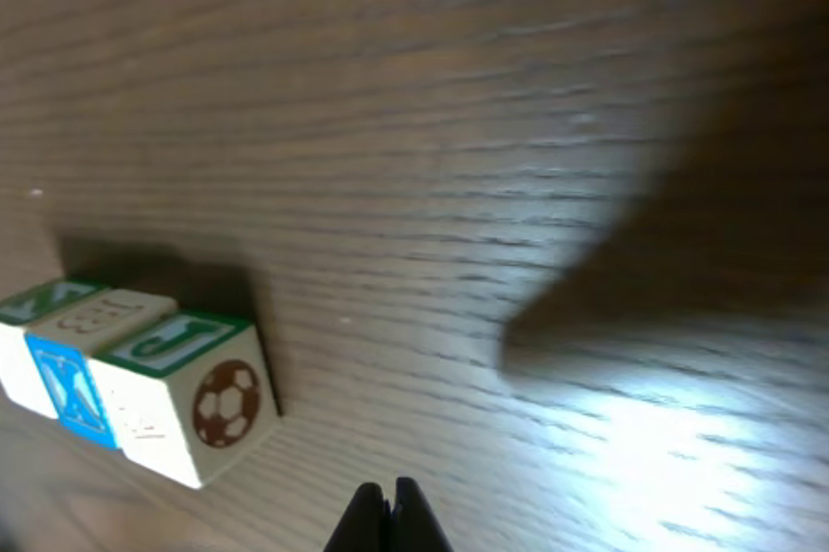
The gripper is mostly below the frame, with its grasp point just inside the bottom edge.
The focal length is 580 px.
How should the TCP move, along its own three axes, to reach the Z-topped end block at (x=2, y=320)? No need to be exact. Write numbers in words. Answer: Four inches to the left / zero inches up / three inches forward
